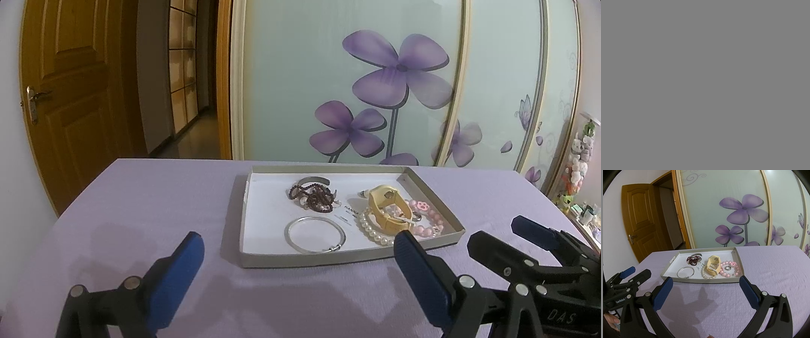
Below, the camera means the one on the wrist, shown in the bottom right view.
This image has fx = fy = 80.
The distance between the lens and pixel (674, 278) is 25 centimetres.
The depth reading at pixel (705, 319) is 14 centimetres.
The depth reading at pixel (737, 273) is 24 centimetres.
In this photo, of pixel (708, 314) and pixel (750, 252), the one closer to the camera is pixel (708, 314).
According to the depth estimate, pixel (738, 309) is 15 centimetres from the camera.
